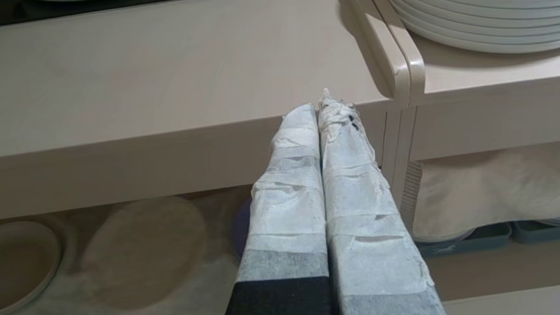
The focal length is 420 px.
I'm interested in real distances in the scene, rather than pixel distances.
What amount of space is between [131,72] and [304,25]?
0.200 meters

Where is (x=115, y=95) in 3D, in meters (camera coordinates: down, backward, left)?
(-0.064, -0.424, 0.169)

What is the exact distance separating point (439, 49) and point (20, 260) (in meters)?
0.801

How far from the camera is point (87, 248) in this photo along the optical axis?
79.5 cm

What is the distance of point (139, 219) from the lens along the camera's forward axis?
825mm

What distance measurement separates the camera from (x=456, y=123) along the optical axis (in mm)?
408

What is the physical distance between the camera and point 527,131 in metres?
0.427

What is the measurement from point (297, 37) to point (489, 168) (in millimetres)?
364

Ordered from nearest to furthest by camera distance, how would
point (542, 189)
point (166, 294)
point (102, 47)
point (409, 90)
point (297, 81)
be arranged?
point (409, 90) → point (297, 81) → point (102, 47) → point (542, 189) → point (166, 294)

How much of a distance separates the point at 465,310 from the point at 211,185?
556mm

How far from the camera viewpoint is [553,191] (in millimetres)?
643

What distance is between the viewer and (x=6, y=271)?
30.45 inches

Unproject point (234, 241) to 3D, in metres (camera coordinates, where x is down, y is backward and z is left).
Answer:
(0.149, -0.748, 0.082)

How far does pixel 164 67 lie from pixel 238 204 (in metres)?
0.410

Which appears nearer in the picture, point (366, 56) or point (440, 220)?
point (366, 56)

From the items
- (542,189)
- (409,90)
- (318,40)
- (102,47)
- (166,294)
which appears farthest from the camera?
(166,294)

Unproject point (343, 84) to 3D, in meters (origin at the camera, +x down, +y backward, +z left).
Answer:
(-0.069, -0.394, -0.060)

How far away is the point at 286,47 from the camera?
0.446 meters

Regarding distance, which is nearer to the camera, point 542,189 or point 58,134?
point 58,134

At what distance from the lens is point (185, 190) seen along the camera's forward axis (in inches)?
16.97

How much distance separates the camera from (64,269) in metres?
0.765

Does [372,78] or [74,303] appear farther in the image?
[74,303]

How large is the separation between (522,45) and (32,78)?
0.511 m
